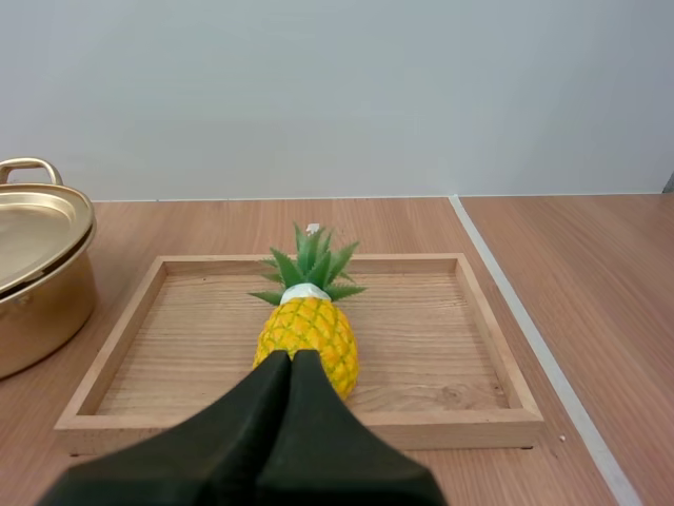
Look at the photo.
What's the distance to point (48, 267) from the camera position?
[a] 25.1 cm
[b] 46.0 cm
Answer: a
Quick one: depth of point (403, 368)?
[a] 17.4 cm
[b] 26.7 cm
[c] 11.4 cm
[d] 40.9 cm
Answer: b
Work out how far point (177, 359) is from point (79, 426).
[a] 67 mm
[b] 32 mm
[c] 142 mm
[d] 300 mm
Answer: a
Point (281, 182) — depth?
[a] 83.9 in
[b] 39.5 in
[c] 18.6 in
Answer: c
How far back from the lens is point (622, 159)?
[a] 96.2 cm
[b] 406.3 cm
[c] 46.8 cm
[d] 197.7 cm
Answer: c
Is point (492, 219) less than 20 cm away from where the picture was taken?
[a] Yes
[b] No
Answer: b
